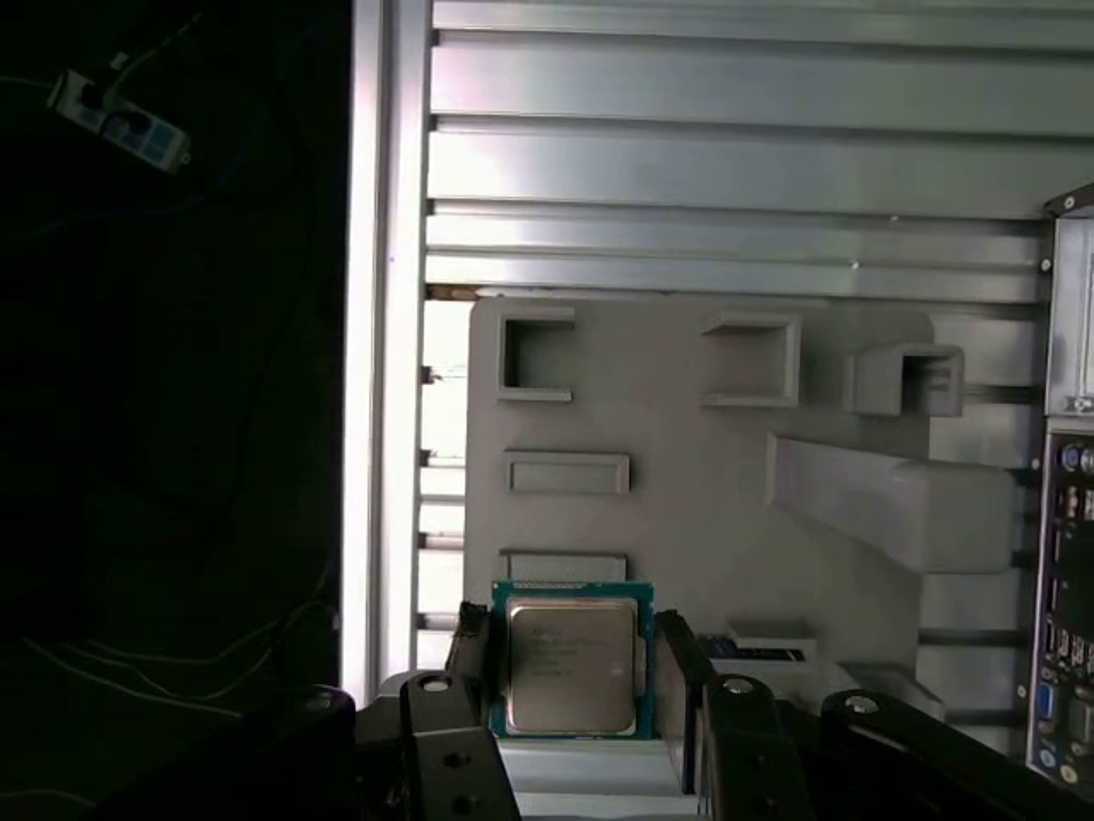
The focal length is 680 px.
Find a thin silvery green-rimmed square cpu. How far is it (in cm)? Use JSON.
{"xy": [578, 637], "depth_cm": 14.8}
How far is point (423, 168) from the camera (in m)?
0.32
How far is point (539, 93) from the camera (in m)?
0.32
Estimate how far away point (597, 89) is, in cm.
31.8
